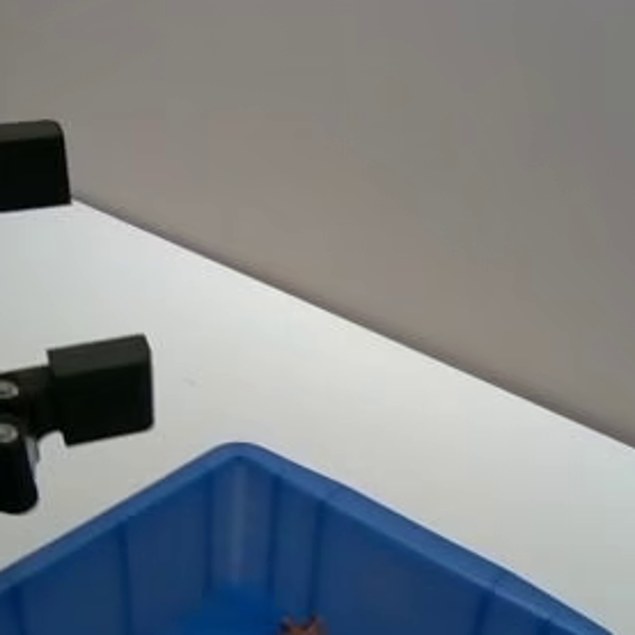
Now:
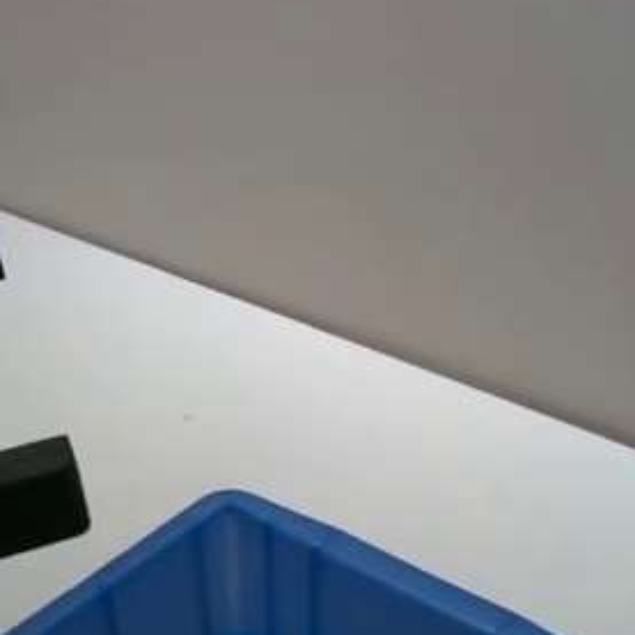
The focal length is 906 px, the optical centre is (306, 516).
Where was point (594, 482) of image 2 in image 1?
[581, 469]
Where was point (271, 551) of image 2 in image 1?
[278, 503]
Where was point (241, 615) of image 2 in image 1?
[242, 565]
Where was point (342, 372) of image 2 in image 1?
[343, 350]
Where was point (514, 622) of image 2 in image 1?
[508, 579]
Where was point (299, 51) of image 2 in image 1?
[324, 34]
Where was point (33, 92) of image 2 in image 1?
[53, 55]
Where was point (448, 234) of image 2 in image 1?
[456, 223]
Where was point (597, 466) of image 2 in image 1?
[583, 454]
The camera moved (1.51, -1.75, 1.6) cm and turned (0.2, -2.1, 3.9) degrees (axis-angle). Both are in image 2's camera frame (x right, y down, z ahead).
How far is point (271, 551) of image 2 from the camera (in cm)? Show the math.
In image 1: (278, 503)
Lens distortion: small
With the camera's turn undone = (278, 503) rotated by (-0.2, 2.1, -3.9) degrees = (310, 507)
Parallax in y = 507 - 551 = -44 px
Pixels from centre = 507 - 516 = -9 px
Depth = (focal length * move down - pixels from centre * move ahead) / parallax = (906 * (-1.75) - (-9) * 1.6) / (-44) = (-1585.5 - (-14.4)) / (-44) = -1571.1 / (-44) = 35.7 cm
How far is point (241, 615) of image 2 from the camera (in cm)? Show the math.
In image 1: (242, 565)
Lens distortion: small
With the camera's turn undone = (242, 565) rotated by (-0.2, 2.1, -3.9) degrees = (279, 571)
Parallax in y = 571 - 615 = -44 px
Pixels from centre = 571 - 516 = 55 px
Depth = (focal length * move down - pixels from centre * move ahead) / parallax = (906 * (-1.75) - 55 * 1.6) / (-44) = (-1585.5 - 88) / (-44) = -1673.5 / (-44) = 38.0 cm
